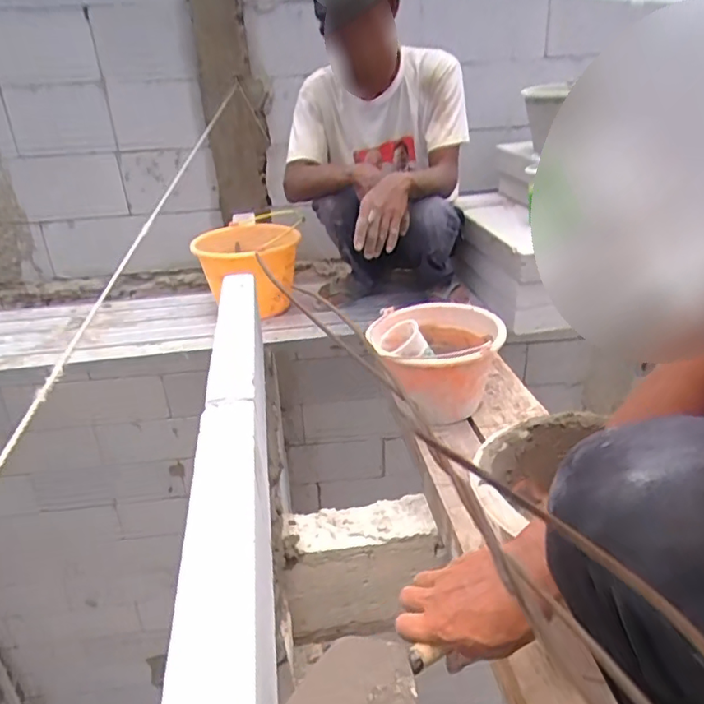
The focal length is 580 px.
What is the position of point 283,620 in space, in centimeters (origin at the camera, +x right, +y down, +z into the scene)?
(-9.9, 38.6, 83.6)

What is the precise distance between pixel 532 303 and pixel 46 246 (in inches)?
64.23

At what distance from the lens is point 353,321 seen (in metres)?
1.709

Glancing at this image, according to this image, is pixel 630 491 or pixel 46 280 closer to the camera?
pixel 630 491

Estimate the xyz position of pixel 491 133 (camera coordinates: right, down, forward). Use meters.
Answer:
(0.484, -0.758, 2.016)

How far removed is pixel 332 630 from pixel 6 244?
5.626ft

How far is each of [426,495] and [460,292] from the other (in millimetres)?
897

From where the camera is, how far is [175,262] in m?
2.193

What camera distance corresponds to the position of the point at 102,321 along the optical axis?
5.787 ft

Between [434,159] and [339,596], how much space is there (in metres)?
1.106

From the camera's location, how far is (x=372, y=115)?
1510mm

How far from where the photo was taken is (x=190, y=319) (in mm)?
1759

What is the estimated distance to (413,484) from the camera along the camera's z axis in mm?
2774

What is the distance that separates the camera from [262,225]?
1.869 m

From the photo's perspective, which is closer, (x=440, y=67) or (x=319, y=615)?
(x=319, y=615)

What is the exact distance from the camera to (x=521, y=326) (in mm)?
1529

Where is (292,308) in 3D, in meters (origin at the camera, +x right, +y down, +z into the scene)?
(-0.179, -0.130, 1.747)

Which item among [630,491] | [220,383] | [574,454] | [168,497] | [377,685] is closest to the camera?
[630,491]

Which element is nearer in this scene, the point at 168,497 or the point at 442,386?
the point at 442,386

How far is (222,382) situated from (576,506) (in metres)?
1.100

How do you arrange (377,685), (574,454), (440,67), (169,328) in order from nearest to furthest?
(574,454) < (377,685) < (440,67) < (169,328)

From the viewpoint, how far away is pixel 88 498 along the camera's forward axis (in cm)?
257.3

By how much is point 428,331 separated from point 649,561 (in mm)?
977
